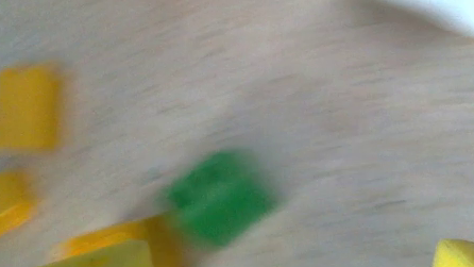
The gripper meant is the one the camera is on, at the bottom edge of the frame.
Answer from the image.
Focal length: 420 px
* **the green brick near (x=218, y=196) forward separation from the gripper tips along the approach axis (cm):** 6
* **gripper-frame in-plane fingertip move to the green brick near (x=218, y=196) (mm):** left: 27, then down: 29
